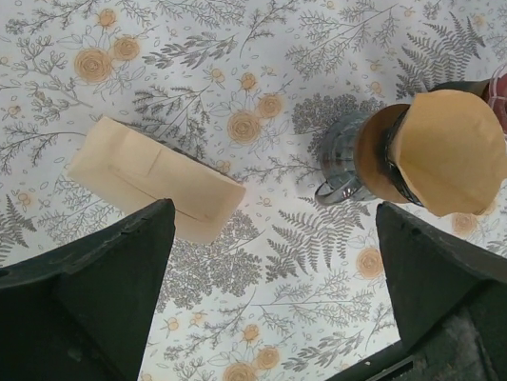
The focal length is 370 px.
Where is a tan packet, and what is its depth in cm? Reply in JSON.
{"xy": [154, 180], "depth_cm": 30.0}
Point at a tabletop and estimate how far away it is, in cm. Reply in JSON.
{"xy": [259, 24], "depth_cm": 44.9}
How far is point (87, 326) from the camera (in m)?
0.08
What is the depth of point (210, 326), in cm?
44.0
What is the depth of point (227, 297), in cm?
44.4
